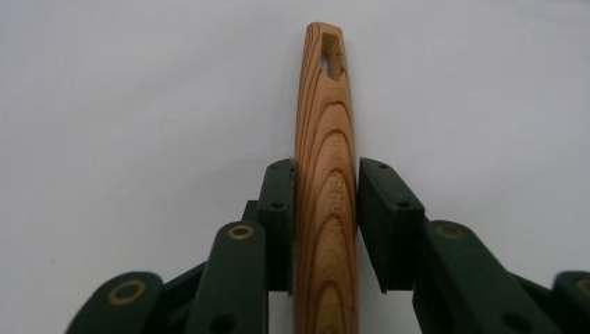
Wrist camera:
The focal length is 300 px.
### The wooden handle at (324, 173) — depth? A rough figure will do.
9 centimeters

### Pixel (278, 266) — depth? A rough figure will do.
8 centimeters

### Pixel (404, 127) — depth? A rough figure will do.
12 centimeters

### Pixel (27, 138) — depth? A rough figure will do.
13 centimeters

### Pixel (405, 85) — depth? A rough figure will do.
13 centimeters

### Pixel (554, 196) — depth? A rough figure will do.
11 centimeters

